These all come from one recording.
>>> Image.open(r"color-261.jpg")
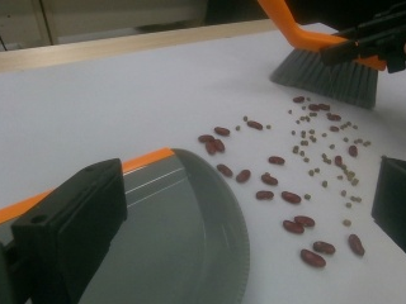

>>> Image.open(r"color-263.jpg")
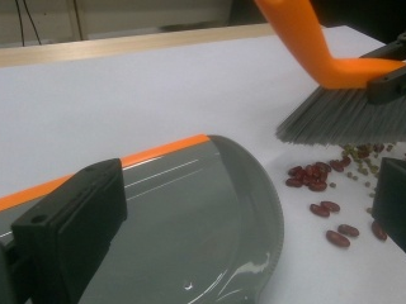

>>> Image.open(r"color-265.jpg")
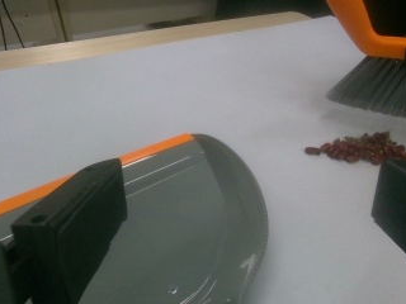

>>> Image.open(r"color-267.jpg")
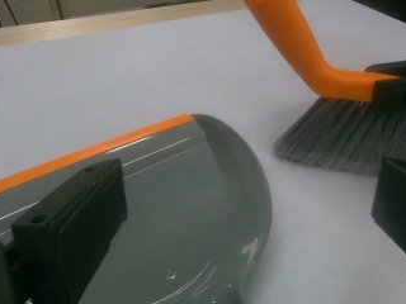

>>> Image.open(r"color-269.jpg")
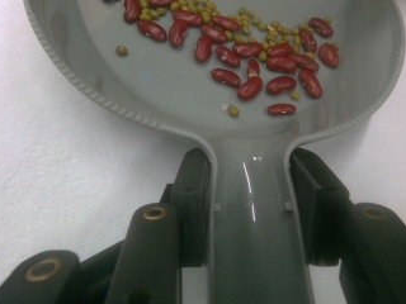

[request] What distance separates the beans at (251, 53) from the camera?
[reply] ~5.4 inches
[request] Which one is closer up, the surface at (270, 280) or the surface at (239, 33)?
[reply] the surface at (270, 280)
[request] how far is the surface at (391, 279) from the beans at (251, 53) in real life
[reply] ~4.5 inches
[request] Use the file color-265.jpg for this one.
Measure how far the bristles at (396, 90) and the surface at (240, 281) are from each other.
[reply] ~10.4 inches
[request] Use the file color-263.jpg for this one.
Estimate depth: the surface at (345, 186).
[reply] ~9.5 inches
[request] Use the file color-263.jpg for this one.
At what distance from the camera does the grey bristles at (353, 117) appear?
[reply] ~8.7 inches
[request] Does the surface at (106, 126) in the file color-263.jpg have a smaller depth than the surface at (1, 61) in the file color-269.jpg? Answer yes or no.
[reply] no
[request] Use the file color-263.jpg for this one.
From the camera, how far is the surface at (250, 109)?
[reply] ~12.5 inches
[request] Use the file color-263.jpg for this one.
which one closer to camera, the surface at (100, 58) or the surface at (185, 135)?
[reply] the surface at (185, 135)
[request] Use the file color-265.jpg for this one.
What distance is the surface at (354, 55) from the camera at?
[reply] ~18.3 inches
